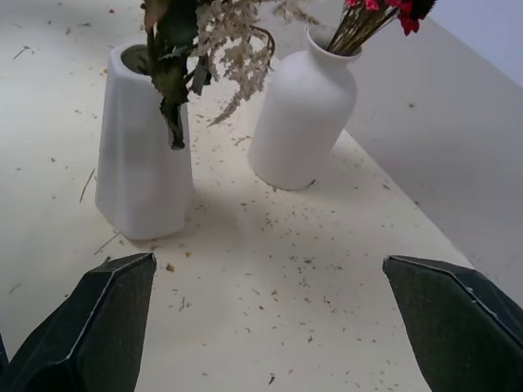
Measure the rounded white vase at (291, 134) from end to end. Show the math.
Physical size ≈ 13.3 cm
Edge pixels: (268, 182), (332, 53)
Size in the image = √((332 − 268)² + (182 − 53)²) = 144 px
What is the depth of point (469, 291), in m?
0.072
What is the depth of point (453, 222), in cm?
41.5
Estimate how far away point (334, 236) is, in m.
0.365
